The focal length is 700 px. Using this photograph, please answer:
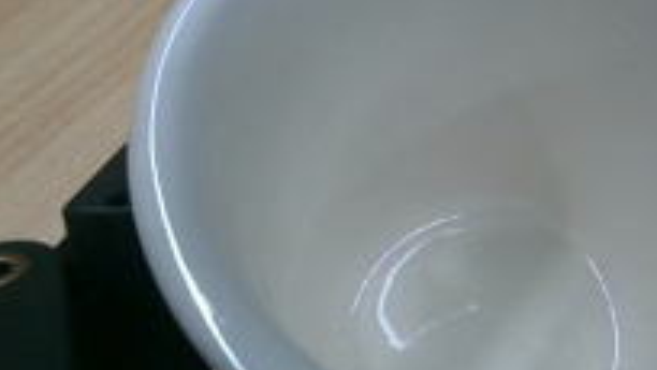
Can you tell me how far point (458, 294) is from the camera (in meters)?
0.104

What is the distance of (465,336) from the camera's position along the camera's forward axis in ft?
0.334

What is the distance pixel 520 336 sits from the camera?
0.100m

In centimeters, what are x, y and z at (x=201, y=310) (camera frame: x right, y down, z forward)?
(-0.8, 0.8, 4.9)

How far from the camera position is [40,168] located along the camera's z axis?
141mm

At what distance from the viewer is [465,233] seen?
10.7 cm

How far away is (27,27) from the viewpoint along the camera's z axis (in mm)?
160

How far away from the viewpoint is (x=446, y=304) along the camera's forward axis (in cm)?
10.4

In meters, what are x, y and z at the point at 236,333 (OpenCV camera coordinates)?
(-0.006, 0.010, 0.048)

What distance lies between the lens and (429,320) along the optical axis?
0.104 m

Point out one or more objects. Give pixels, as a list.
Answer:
- white cup [536,185]
